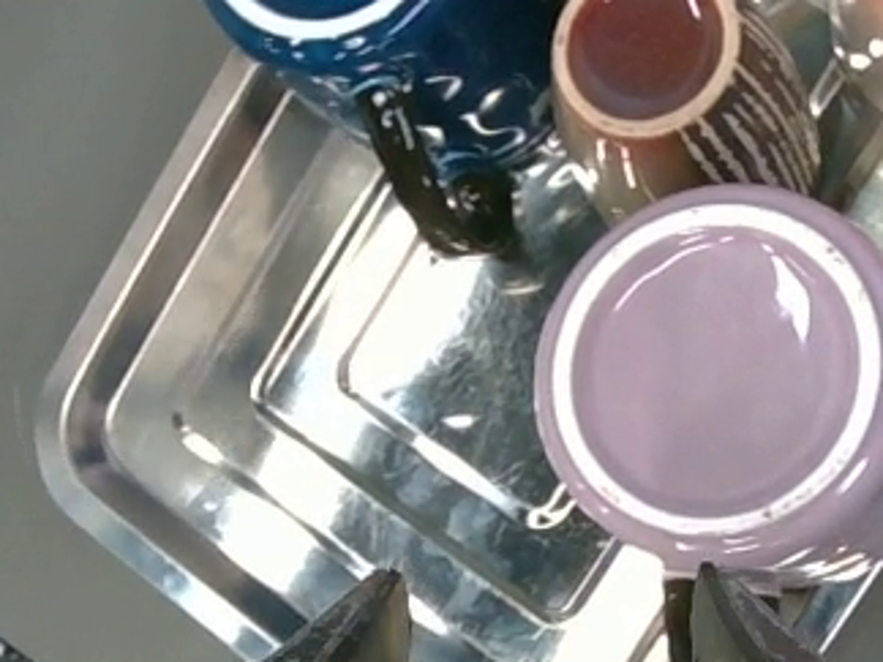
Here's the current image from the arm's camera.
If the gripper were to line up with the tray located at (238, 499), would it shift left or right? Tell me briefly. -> Left, no doubt.
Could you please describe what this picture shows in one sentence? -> A shiny metal tray on a grey surface holds several upside-down cups and mugs, including a lilac one, a blue one and a brown striped one, with the tips of a gripper visible at the bottom edge.
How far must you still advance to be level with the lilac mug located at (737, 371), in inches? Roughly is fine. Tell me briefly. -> Around 3 inches to go.
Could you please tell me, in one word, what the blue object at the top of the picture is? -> Mug
